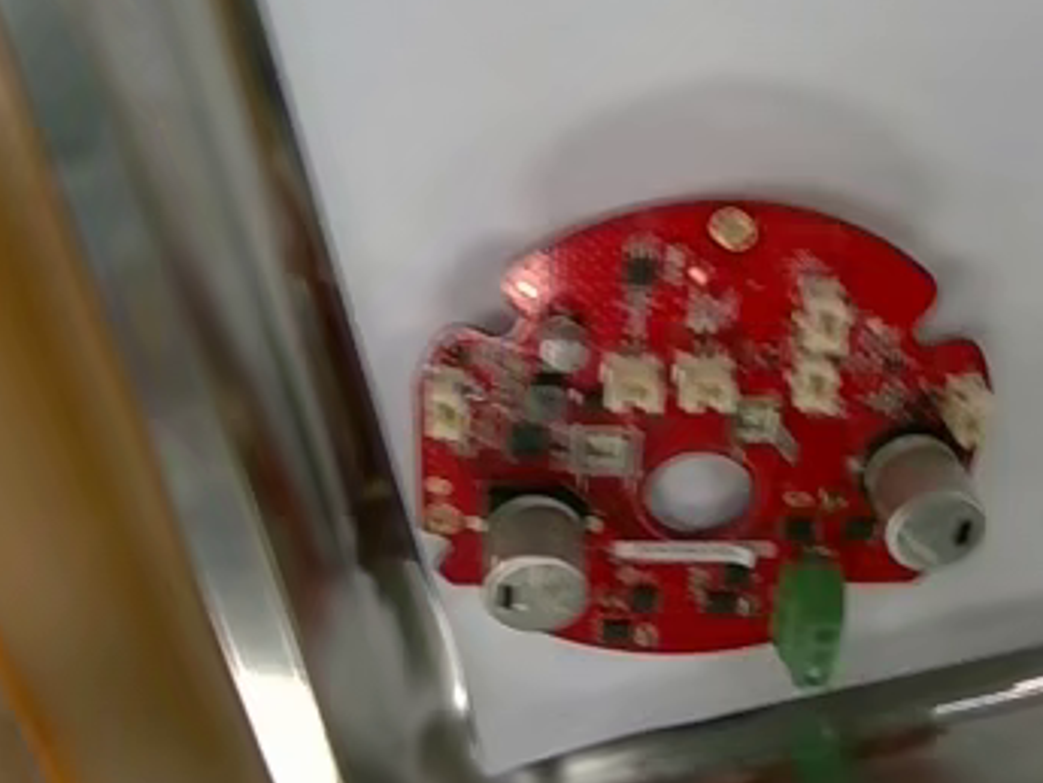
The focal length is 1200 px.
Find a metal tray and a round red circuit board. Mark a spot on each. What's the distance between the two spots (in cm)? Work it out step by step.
Metal tray: at (256, 690), depth ≈ 17.7 cm
Round red circuit board: at (650, 402), depth ≈ 18.2 cm
Gap across the image ≈ 7.2 cm
Depth gap = 18.2 - 17.7 = 0.5 cm
Total distance = √(gap across the image² + depth gap²) = √(7.2² + 0.5²) = 7.2 cm
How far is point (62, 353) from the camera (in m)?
0.185
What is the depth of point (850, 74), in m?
0.181
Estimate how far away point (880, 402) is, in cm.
19.0
